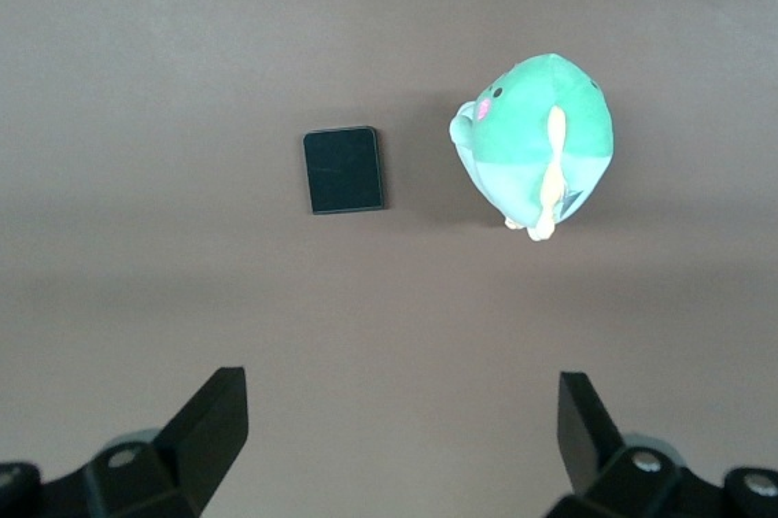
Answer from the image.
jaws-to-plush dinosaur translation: Right: 79 mm, up: 69 mm and forward: 199 mm.
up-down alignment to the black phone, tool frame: Up: 38 mm.
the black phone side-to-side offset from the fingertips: Left: 87 mm.
